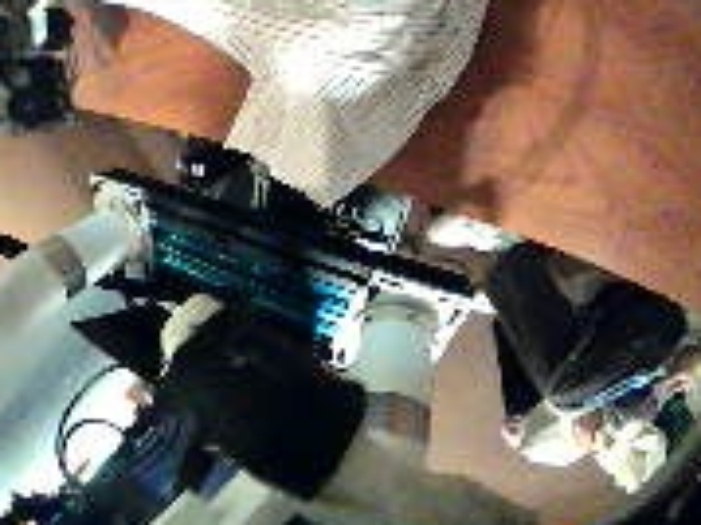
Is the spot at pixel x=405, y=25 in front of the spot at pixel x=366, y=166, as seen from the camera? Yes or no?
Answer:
Yes
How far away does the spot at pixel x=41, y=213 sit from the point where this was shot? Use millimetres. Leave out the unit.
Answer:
1472
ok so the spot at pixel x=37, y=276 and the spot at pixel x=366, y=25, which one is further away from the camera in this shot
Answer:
spot at pixel x=37, y=276
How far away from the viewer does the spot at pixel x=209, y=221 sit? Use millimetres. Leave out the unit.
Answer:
369
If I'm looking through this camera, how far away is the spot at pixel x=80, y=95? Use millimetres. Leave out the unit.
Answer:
226
